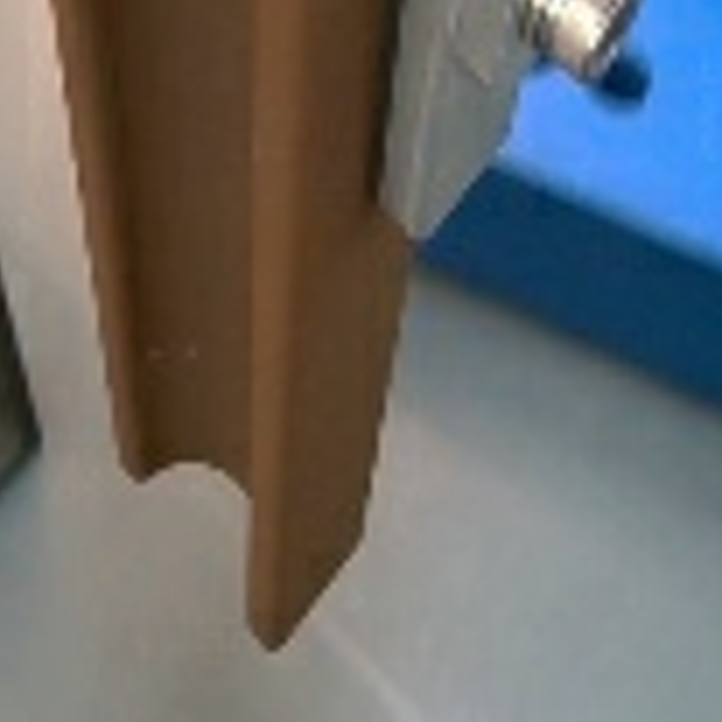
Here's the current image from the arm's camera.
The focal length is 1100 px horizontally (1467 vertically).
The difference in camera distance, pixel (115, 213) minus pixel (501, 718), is -12 centimeters.
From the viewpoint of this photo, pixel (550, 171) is 31 centimeters away.
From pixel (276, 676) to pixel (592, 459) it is 10 centimeters.
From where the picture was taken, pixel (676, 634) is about 31 centimeters away.
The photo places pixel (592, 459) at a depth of 33 centimeters.
